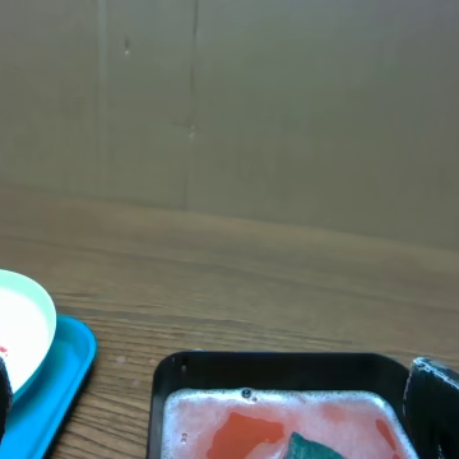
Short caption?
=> Black container of soapy pink liquid on a wooden surface
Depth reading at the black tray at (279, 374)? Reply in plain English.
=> The black tray at (279, 374) sits 31 centimetres from the camera.
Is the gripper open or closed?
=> The gripper is open, with its dark tips far apart at opposite edges of the view.
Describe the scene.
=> A black container of pinkish, foamy liquid sits on a wood-grain surface, with orange-red and dark green items in the liquid. To the left, a pale green-rimmed dish with a white inside rests by a bright blue tray. A plain brownish-grey panel stands behind them, and dark gripper tips show at the left and right edges.
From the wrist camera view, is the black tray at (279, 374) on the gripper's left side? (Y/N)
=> N
